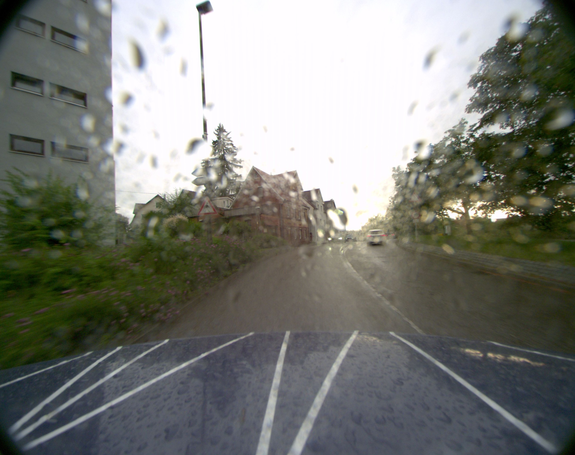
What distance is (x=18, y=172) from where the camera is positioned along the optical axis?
27.5 ft

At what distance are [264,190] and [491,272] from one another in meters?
23.4

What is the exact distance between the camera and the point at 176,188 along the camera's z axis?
26.1 m

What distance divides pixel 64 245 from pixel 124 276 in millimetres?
2457

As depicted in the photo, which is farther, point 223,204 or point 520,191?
point 223,204

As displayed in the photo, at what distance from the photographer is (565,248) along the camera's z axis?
9.61 meters

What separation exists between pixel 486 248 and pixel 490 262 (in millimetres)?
3648

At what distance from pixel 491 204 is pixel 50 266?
1799cm

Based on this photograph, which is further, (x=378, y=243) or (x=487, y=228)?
(x=487, y=228)

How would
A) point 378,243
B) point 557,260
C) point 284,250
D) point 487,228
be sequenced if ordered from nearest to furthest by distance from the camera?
point 557,260
point 284,250
point 378,243
point 487,228

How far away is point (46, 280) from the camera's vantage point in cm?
336

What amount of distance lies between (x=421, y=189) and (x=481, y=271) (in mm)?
12315

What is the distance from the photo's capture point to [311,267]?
357 inches

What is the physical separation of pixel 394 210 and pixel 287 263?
23.1 m

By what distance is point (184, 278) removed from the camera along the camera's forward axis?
16.3 feet

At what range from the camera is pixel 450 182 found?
41.8 ft

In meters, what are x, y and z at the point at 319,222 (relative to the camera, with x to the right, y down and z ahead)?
(5.98, -1.38, 38.98)

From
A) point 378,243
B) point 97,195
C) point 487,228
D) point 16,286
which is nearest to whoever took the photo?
point 16,286

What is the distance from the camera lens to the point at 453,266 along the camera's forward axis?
26.4 ft

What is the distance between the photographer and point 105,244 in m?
5.47

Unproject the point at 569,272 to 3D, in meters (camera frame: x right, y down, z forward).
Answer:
(6.92, 1.05, 4.98)

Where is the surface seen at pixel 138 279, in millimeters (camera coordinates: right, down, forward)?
(-2673, 885, 3596)

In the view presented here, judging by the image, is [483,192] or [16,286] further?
[483,192]
